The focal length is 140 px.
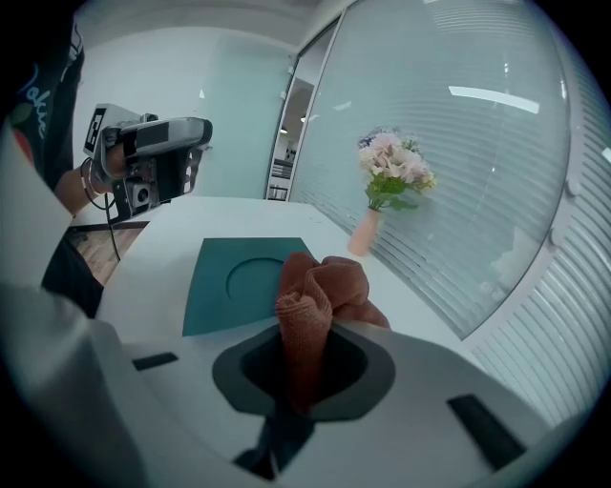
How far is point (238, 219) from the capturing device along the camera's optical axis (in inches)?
15.55

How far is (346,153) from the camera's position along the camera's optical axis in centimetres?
51.0

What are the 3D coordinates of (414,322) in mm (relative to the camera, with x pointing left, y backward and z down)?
(-209, -220, 156)

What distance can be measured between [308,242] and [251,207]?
0.897ft

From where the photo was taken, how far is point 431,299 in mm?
269

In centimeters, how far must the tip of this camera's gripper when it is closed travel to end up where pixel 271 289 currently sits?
4.5

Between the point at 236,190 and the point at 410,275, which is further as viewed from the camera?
the point at 236,190

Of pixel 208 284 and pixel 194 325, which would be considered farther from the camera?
pixel 208 284

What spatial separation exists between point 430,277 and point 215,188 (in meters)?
1.940

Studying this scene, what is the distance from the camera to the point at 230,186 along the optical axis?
1526mm

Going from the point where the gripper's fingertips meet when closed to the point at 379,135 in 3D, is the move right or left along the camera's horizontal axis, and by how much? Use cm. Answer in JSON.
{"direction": "right", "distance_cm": 14.9}

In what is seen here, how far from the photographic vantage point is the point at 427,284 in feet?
0.931

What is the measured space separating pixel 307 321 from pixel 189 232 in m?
0.356

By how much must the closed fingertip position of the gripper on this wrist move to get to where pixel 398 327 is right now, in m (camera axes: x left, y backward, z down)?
(-0.167, -0.100, 0.096)

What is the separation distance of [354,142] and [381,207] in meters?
0.324

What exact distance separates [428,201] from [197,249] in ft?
1.718

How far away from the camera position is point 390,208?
1.213ft

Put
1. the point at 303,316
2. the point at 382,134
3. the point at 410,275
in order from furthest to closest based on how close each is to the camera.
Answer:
the point at 410,275
the point at 382,134
the point at 303,316

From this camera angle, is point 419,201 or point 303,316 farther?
point 419,201

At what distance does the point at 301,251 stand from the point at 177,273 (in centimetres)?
21.1

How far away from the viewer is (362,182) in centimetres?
45.6

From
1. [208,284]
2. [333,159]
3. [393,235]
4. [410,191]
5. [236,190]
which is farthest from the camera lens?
[236,190]

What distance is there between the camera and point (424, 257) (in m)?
0.294

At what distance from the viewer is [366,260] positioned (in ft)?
1.214

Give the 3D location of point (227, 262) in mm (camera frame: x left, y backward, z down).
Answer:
(91, -152, 23)

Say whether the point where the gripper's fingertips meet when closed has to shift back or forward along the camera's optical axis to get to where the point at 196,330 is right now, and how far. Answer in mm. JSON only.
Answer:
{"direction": "back", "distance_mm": 24}

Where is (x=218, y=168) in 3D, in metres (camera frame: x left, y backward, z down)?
(0.999, -1.365, -0.834)
